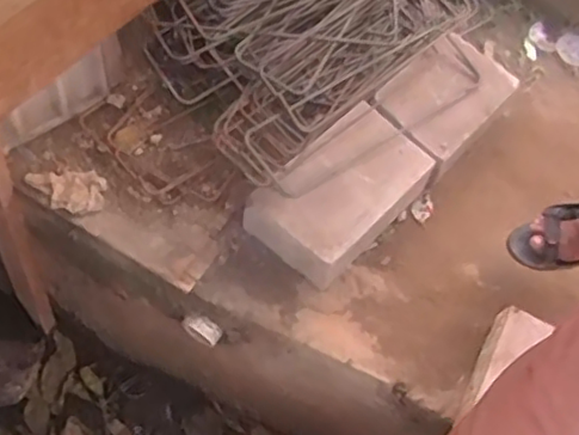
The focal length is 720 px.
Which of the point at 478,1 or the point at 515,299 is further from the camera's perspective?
the point at 478,1

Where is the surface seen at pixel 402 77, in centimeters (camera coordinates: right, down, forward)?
(22.4, -27.7, 141.0)

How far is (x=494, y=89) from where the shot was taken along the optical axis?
1421 millimetres

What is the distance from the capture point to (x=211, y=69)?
4.601ft

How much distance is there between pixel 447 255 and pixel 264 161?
0.395m

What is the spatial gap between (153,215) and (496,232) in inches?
25.96

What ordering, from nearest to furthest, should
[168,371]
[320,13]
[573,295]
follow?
[573,295] < [320,13] < [168,371]

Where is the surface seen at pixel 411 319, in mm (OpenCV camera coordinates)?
(220, 184, 1288)

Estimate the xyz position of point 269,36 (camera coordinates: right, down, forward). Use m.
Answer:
(-0.040, -0.355, 1.404)

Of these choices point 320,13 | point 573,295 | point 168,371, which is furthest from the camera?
point 168,371

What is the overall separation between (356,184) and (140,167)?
419 millimetres

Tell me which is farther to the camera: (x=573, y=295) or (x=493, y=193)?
(x=493, y=193)

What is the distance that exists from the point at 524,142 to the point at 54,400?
120.0 cm

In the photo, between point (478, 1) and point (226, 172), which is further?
point (478, 1)

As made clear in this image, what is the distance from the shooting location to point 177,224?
1338mm

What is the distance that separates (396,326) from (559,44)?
763 millimetres

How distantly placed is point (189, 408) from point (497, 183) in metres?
0.897

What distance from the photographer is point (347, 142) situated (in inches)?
52.44

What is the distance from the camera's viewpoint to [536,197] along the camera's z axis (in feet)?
4.639

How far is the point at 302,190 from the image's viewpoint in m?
1.273

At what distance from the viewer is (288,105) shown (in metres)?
1.351

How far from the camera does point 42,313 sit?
70.29 inches

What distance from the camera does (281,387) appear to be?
153.3 centimetres
